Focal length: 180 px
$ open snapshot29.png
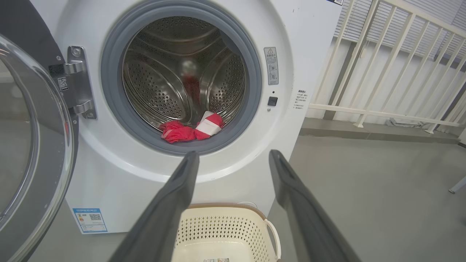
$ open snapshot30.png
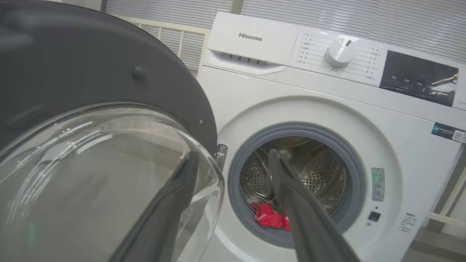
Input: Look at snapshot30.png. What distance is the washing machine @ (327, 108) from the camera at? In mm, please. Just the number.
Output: 403
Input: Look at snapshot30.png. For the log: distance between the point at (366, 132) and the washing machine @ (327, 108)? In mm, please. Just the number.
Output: 102
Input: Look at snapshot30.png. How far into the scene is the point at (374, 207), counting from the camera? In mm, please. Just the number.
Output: 419
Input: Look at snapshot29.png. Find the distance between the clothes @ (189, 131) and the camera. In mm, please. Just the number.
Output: 505
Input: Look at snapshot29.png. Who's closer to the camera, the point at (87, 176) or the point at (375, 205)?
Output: point at (87, 176)
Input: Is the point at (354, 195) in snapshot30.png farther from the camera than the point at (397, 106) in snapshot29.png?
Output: no
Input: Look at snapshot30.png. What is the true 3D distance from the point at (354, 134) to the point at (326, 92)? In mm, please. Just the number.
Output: 119
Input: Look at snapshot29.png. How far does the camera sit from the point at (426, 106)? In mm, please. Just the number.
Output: 1774
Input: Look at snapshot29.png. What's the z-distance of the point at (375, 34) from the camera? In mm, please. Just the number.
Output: 1335
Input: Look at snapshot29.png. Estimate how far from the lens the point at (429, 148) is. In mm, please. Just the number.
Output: 1677
